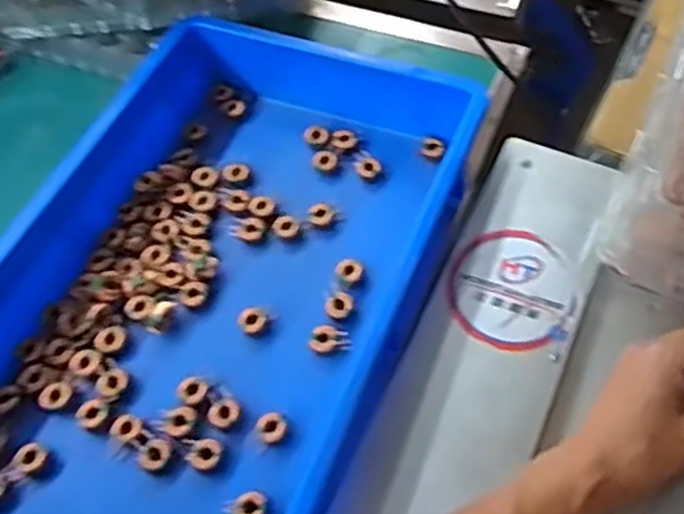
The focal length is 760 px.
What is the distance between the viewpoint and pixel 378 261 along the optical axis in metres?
0.611

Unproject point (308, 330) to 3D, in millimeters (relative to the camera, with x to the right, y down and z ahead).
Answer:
(-21, 53, 589)

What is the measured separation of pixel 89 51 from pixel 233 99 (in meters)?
0.164

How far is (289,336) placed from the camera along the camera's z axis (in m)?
0.590

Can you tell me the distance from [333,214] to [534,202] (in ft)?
0.546

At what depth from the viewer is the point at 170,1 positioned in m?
0.721

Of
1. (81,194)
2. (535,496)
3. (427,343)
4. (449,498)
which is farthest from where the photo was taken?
(81,194)

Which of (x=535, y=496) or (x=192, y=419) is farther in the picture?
(x=192, y=419)

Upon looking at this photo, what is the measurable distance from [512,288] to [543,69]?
1.235 m

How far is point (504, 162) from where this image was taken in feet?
1.993

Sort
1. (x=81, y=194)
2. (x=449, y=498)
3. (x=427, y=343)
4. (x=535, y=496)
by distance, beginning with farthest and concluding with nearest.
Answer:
(x=81, y=194), (x=427, y=343), (x=449, y=498), (x=535, y=496)

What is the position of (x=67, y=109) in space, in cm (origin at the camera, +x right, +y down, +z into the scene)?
(-25.6, -14.4, 76.0)

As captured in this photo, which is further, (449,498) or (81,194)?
(81,194)

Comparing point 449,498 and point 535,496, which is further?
point 449,498

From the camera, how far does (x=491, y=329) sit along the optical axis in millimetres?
539

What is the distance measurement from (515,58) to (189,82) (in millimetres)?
309

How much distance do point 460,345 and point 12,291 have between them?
1.061 ft

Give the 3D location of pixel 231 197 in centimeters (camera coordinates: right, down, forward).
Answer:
(-9.0, -5.2, 65.8)

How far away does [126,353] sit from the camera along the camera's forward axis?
0.602m

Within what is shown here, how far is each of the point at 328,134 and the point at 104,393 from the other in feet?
0.886

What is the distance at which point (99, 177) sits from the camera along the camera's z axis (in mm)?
632

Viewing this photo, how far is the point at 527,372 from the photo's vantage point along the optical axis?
1.702 feet

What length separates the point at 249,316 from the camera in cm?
59.8
